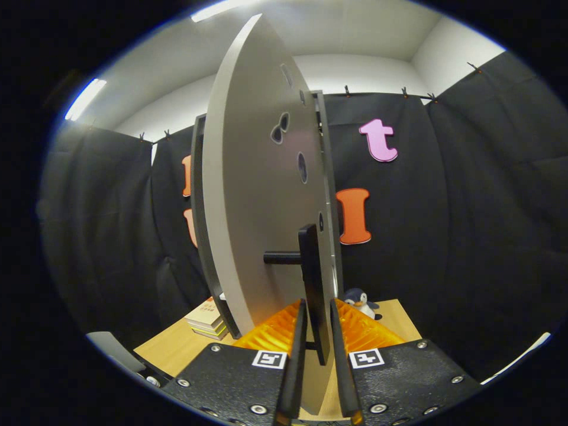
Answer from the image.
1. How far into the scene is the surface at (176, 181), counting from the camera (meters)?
about 1.106 meters
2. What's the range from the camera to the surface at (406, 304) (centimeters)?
about 80.4 centimeters
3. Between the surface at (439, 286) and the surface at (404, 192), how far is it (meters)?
about 0.649 meters
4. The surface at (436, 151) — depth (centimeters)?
about 74.0 centimeters
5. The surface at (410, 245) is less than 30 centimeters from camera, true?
no
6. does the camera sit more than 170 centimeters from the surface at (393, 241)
no
